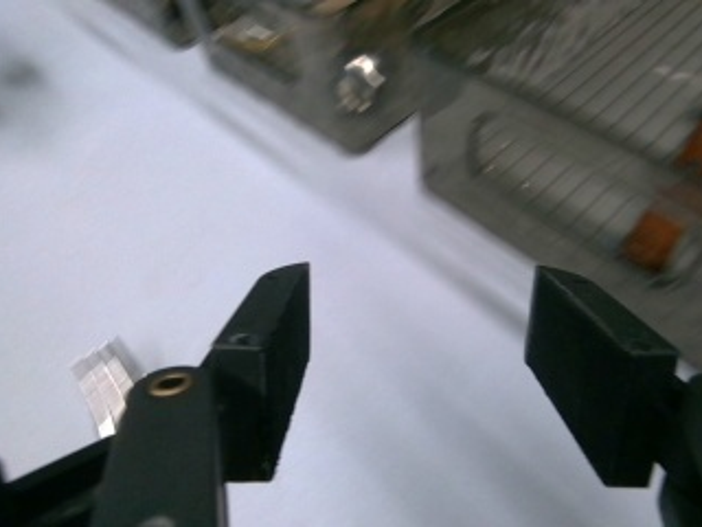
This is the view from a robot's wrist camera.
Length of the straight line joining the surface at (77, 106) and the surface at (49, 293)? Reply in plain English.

roughly 15.3 cm

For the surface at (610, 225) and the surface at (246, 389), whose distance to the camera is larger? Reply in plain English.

The farther one is the surface at (610, 225).

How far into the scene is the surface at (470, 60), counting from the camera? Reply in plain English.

The surface at (470, 60) sits about 20.2 cm away.

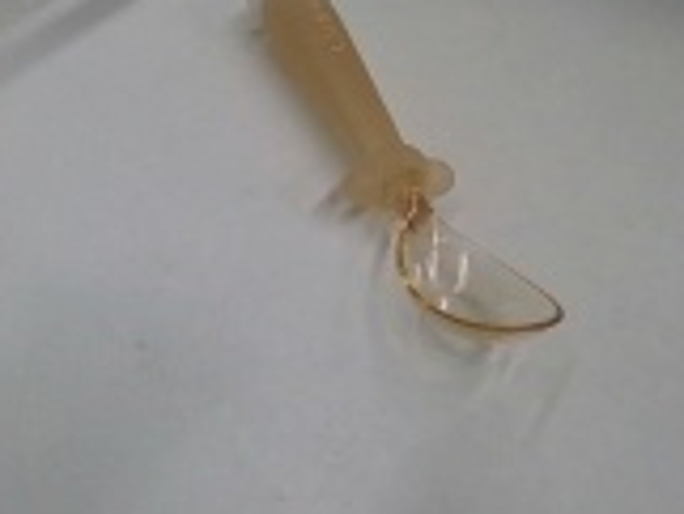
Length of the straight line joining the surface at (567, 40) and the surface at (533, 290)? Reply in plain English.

roughly 11.1 cm

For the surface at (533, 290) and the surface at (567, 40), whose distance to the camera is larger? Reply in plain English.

The farther one is the surface at (567, 40).

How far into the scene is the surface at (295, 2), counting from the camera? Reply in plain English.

The surface at (295, 2) sits about 24.6 cm away.

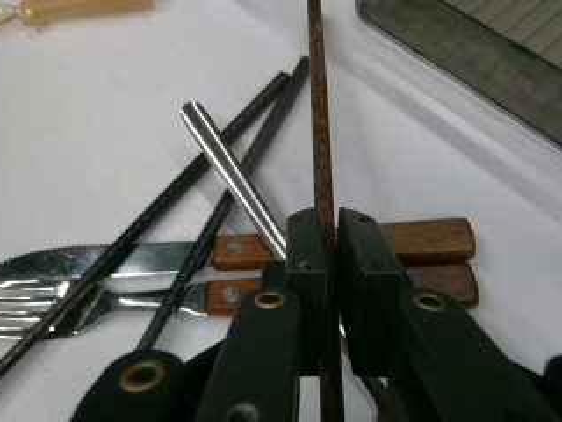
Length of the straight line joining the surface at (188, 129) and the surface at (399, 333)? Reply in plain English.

roughly 13.9 cm

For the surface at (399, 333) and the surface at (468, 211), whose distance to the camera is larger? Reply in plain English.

The farther one is the surface at (468, 211).

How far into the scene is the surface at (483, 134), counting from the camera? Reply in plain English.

The surface at (483, 134) sits about 16.8 cm away.

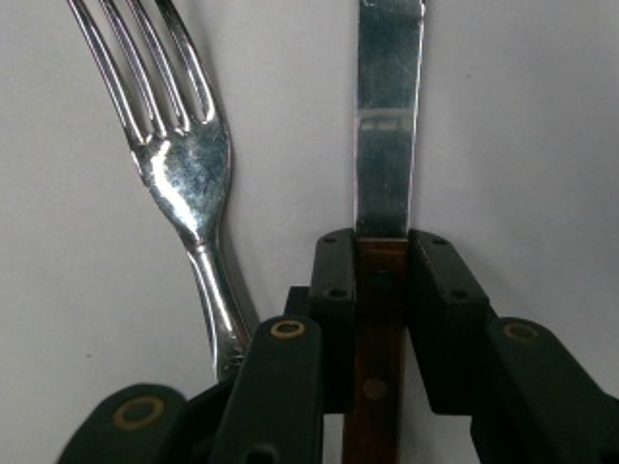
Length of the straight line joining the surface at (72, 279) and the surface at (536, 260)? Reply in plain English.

roughly 11.9 cm

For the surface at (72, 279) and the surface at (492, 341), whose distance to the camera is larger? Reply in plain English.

The farther one is the surface at (72, 279).

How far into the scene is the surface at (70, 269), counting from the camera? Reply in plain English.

The surface at (70, 269) sits about 11.2 cm away.

